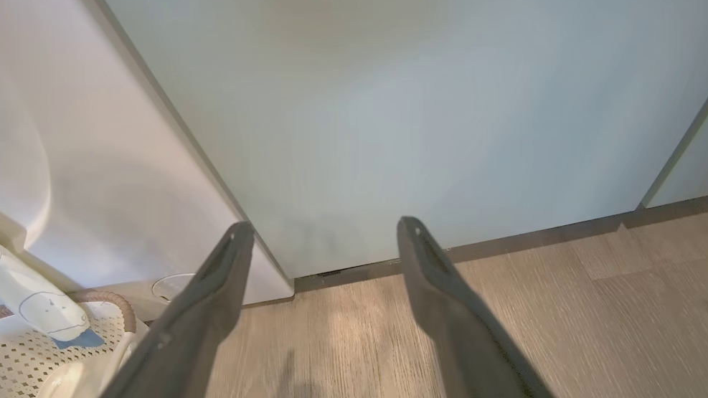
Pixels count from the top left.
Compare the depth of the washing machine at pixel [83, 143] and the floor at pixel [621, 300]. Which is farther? the floor
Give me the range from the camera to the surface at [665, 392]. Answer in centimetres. I'd estimate 38.8 cm.
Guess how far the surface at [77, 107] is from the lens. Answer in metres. The surface at [77, 107] sits about 0.213 m away.
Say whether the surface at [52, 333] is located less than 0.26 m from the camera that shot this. no
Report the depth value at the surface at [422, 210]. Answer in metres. About 0.362 m.
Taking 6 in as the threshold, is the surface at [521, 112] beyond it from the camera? yes
